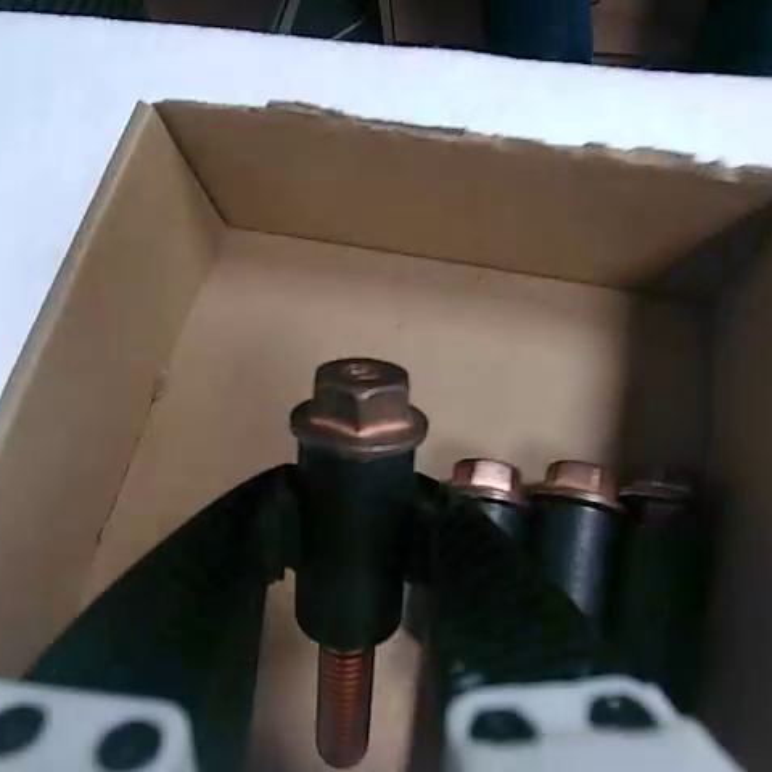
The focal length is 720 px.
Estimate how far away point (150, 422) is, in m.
0.211
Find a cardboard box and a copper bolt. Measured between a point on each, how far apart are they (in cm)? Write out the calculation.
Cardboard box: pixel (599, 304), depth ≈ 20.9 cm
Copper bolt: pixel (346, 671), depth ≈ 13.5 cm
Offset across the image ≈ 10.4 cm
Depth offset = 20.9 - 13.5 = 7.4 cm
Total distance = √(offset across the image² + depth offset²) = √(10.4² + 7.4²) = 12.8 cm
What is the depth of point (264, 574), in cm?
11.7
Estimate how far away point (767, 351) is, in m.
0.162
